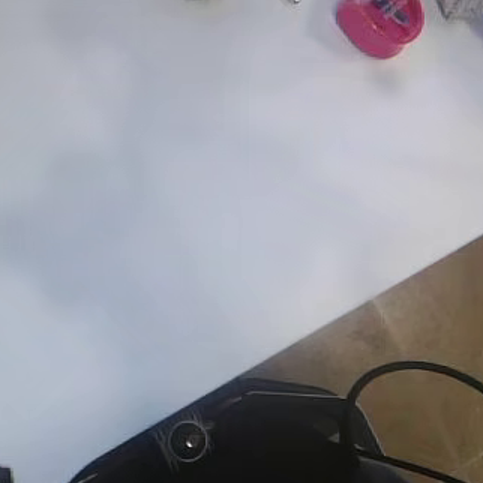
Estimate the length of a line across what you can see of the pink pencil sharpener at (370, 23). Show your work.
Physical size ~ 4.2 cm
Edges: (338, 23), (423, 23)
Size in the image = 423 - 338 = 85 px
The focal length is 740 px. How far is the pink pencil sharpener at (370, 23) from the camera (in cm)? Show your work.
Distance = focal length * physical size / size in the image = 740 * 4.2 / 85 = 36.6 cm
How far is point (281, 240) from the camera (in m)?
0.358
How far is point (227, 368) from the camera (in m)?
0.343
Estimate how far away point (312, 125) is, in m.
0.371
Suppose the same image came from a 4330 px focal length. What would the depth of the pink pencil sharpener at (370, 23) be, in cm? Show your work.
Distance = focal length * physical size / size in the image = 4330 * 4.2 / 85 = 214.0 cm
